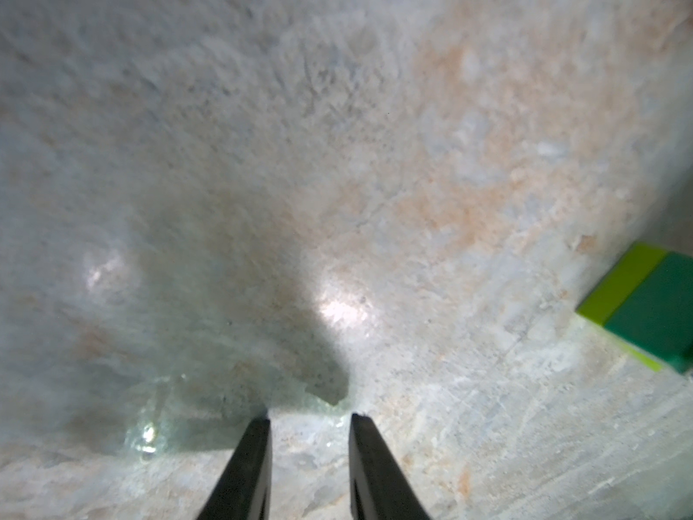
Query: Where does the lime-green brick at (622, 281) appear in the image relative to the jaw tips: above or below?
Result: Above.
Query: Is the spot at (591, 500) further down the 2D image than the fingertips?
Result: Yes.
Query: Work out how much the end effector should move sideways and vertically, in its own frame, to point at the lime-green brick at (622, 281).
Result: 4.6 in to the right; 1.4 in up.
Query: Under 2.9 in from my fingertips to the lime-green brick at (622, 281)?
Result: No.
